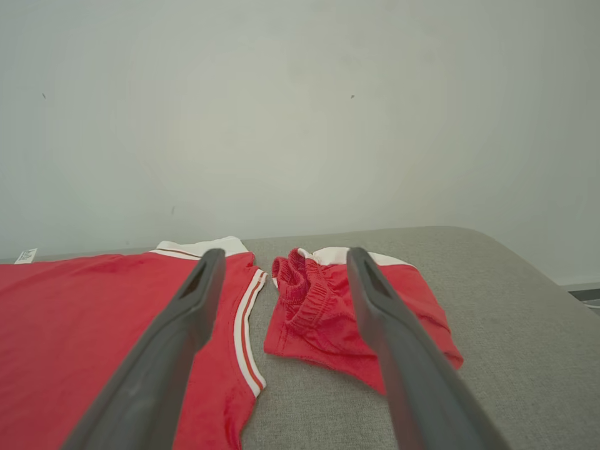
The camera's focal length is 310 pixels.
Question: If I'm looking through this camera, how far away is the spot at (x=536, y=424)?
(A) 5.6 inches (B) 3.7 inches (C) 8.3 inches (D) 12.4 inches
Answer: C

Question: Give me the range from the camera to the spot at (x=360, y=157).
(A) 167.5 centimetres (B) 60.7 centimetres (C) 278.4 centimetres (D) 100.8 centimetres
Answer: B

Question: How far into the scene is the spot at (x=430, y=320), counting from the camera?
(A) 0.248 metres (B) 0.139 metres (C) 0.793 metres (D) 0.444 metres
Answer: A

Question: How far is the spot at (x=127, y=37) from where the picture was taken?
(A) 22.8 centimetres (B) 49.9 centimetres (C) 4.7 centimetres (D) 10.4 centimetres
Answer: B

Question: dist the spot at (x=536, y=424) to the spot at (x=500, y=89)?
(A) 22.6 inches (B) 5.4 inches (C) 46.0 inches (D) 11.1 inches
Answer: A

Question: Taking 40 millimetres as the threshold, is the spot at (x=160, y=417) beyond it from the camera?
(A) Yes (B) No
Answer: A

